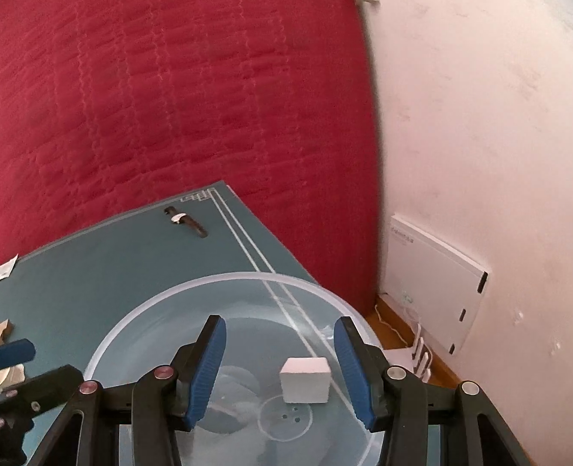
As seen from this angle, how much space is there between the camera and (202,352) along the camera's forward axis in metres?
0.085

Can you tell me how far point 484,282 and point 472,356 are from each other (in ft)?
0.868

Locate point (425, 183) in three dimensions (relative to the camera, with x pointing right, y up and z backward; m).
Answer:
(0.398, 0.148, -0.681)

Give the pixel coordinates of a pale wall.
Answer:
(513, 133)

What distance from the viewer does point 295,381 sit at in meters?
0.144

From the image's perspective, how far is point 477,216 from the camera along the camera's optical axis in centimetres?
54.1

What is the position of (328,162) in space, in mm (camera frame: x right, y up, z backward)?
(120, 203, -745)

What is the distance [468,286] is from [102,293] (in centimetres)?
81.9

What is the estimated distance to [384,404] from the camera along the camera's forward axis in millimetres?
63

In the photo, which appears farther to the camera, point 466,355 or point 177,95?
point 466,355

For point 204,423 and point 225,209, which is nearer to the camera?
point 204,423

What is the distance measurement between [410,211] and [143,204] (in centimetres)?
76.2

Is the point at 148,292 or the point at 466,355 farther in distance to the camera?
the point at 466,355

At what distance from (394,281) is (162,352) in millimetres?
891

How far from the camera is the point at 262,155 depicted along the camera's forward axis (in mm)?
665

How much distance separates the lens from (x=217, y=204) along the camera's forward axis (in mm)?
515

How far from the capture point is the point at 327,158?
0.740 meters

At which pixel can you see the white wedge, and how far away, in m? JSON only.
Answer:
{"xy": [305, 380], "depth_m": 0.143}

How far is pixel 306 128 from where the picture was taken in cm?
68.1
